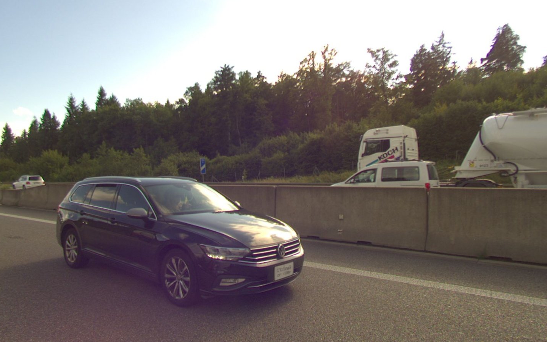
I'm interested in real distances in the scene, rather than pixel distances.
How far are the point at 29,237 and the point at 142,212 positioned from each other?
634cm

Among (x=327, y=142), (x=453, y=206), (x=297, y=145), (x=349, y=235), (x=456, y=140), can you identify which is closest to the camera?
(x=453, y=206)

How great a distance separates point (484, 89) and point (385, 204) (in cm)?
4957

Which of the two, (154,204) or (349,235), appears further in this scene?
(349,235)

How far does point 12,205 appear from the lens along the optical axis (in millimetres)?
18994

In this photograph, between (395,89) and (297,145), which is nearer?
(297,145)

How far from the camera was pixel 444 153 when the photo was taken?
17.0 meters

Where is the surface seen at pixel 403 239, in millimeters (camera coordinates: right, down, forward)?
(2458, 1275, 7555)

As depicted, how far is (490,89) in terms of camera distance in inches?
1957

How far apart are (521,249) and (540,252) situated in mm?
243

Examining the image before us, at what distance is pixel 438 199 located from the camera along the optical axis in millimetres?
7352

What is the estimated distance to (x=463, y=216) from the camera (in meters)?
7.10

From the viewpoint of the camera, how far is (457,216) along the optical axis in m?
7.19

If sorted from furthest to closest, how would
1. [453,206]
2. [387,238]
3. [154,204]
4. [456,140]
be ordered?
[456,140], [387,238], [453,206], [154,204]

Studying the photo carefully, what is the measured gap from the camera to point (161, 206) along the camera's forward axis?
614cm

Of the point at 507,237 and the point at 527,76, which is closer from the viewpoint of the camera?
the point at 507,237

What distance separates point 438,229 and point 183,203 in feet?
15.4

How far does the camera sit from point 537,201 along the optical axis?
6.53 m

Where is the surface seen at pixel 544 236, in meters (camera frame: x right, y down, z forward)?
(4.23, 1.00, 6.44)

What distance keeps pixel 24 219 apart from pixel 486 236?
1417 centimetres

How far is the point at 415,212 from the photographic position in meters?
7.60

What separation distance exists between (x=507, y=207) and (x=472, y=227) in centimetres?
61

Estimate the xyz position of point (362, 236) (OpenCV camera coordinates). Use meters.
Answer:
(1.80, 1.32, 8.04)
